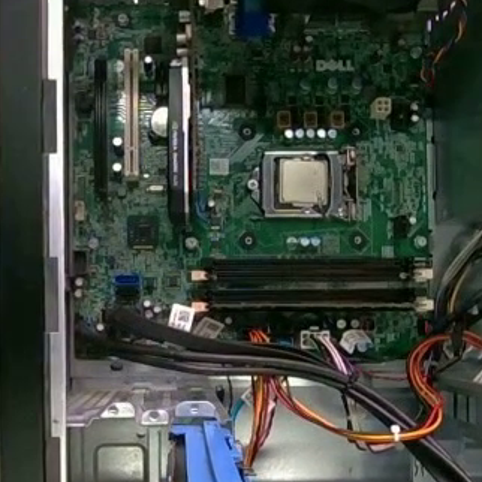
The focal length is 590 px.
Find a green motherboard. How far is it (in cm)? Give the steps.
Position in the image: (304, 89)
Edges: (72, 167), (425, 158)
Apparent size = √((425 − 72)² + (167 − 158)²) = 353 px
Real size ≈ 24.2 cm
Depth = focal length × real size / apparent size = 590 × 24.2 / 353 = 40.4 cm
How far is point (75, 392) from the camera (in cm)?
38.1
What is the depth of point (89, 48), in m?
0.402
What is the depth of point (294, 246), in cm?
40.2
